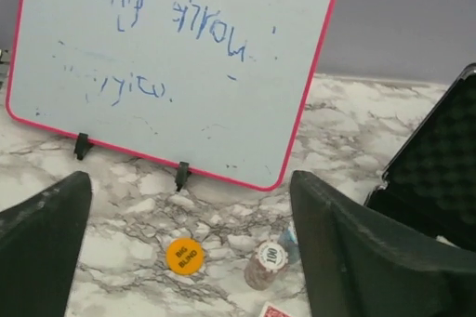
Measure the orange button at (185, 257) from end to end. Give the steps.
Actual size ~ 4.9 cm
Opposite edges: (165, 257), (204, 257)
Apparent size = 204 - 165 = 39 px
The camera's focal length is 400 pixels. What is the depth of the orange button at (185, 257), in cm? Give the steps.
Depth = focal length * actual size / apparent size = 400 * 4.9 / 39 = 50.3 cm
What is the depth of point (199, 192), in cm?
58.6
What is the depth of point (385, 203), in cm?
58.6
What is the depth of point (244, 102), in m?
0.539
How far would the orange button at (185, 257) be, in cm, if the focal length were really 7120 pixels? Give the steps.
Depth = focal length * actual size / apparent size = 7120 * 4.9 / 39 = 894.6 cm
